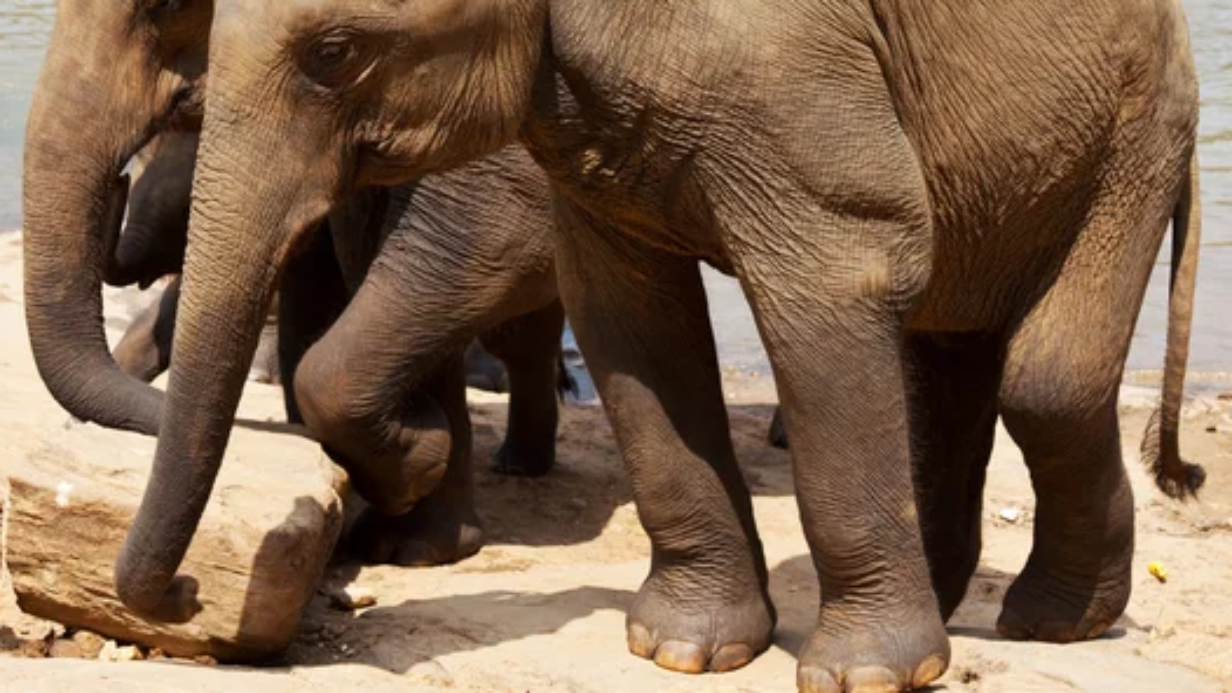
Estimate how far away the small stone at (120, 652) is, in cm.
674.4
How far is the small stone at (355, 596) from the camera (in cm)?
757.8
